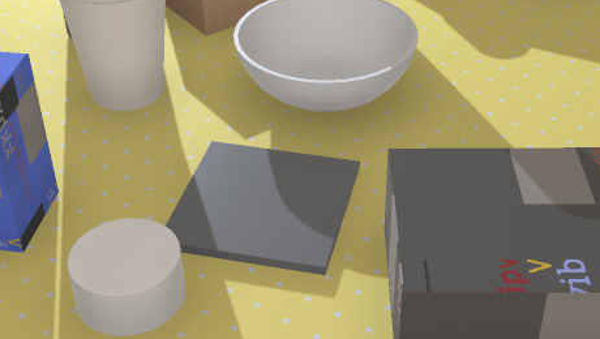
| d(the bowl at (325, 48), the cylinder at (127, 277)) | 27.5cm |
| d(the spot at pixel (415, 228), the spot at pixel (227, 108)) | 22.7cm |
| d(the spot at pixel (557, 209), the spot at pixel (543, 308)) | 6.0cm |
| d(the spot at pixel (298, 76), the spot at pixel (459, 204)) | 23.0cm |
| range to the bowl at (325, 48) | 68.5cm |
